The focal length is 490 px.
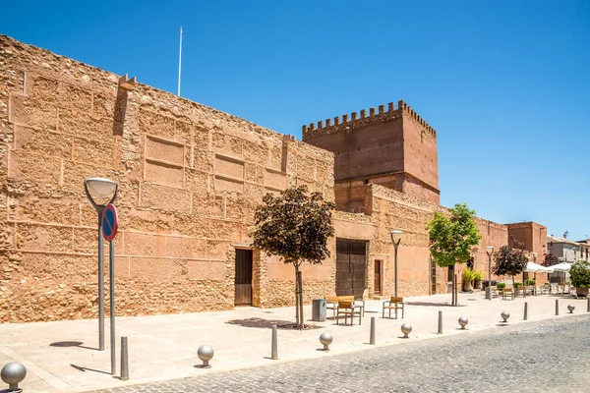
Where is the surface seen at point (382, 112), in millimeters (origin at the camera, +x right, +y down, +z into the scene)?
(6496, -6276, 36625)

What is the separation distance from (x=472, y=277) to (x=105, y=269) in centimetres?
3071

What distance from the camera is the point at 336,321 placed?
15.3m

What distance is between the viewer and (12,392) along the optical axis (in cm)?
638

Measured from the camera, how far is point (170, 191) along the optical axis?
1667cm

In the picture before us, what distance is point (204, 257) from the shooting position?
17.6 metres

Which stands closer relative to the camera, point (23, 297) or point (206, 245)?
point (23, 297)

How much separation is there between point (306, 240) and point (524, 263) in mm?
29024

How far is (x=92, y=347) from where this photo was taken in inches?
387

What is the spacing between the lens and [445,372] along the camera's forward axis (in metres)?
8.35

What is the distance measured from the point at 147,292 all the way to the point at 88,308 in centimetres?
201

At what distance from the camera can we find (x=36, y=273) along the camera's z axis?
13.2m

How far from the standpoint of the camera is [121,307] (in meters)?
15.0

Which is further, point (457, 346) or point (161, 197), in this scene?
point (161, 197)

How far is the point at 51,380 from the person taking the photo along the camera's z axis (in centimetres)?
714

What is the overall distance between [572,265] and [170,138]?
91.2ft

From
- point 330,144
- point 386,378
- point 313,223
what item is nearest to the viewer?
point 386,378

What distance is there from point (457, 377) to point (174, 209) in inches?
446

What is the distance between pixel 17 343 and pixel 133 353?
8.41 ft

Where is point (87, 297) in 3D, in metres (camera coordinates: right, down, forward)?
(-6.04, 2.93, 14.24)

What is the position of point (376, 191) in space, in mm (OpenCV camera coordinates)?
(4557, -304, 27562)

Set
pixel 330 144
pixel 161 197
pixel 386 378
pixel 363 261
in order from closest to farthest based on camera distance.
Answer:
pixel 386 378 < pixel 161 197 < pixel 363 261 < pixel 330 144

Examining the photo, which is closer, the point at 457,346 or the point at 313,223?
the point at 457,346
